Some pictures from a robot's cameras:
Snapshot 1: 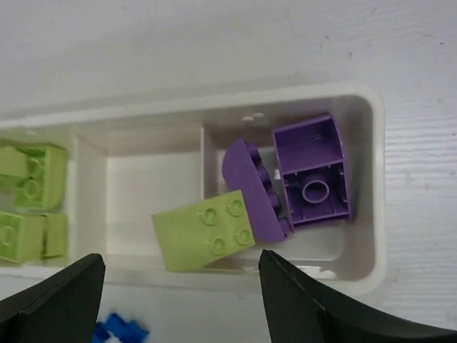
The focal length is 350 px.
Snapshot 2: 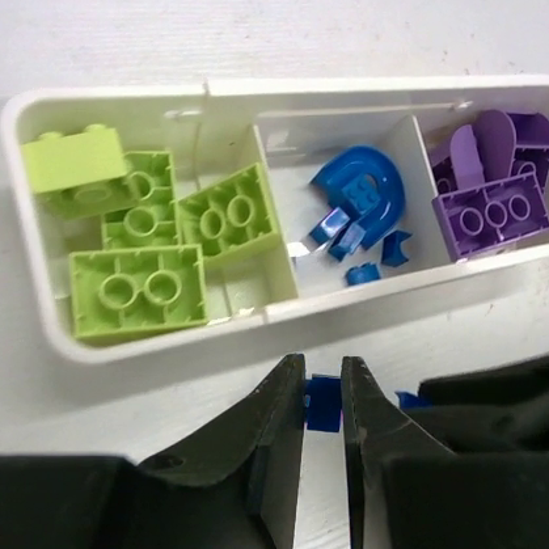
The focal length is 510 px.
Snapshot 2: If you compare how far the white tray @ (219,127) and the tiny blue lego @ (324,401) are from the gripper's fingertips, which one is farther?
The white tray

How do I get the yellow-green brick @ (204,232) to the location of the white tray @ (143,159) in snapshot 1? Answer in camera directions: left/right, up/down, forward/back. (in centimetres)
Left: 4.2 cm; up: 4.9 cm; forward: 7.5 cm

